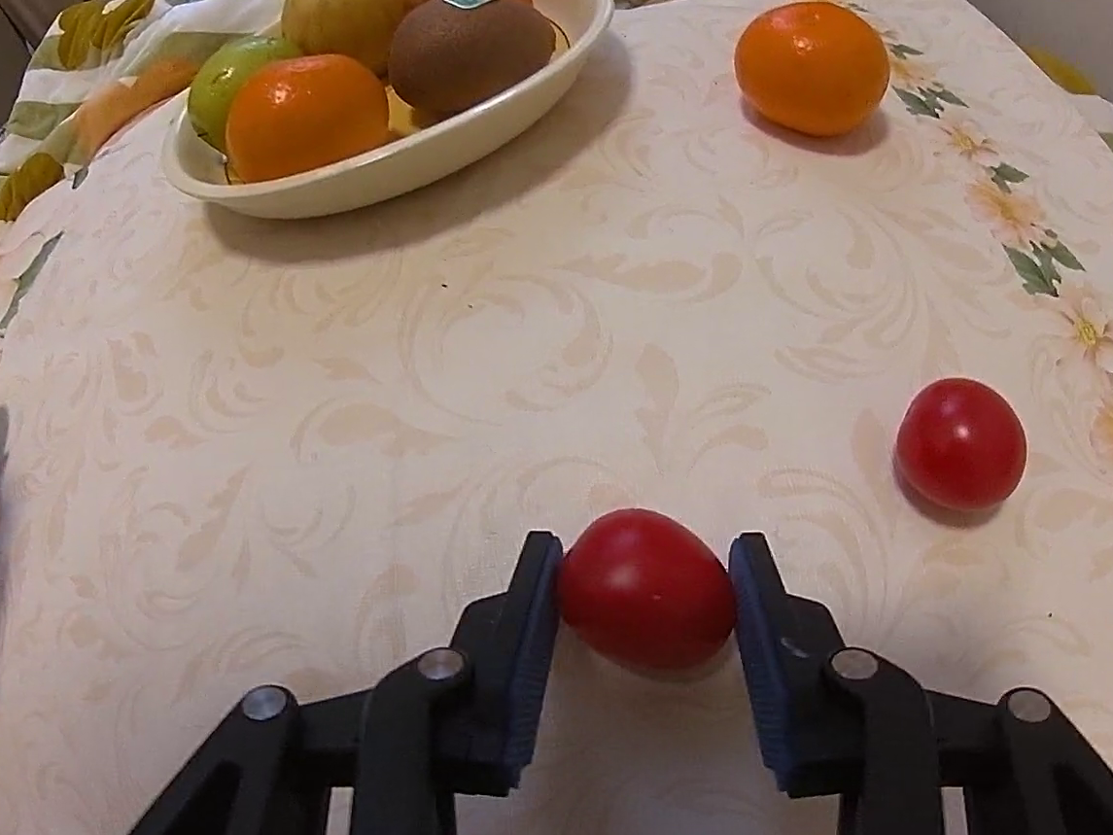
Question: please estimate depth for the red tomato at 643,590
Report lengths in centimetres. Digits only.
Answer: 10.5

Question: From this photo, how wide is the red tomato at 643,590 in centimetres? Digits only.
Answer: 3.5

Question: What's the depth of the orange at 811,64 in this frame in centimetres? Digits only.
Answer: 17.7

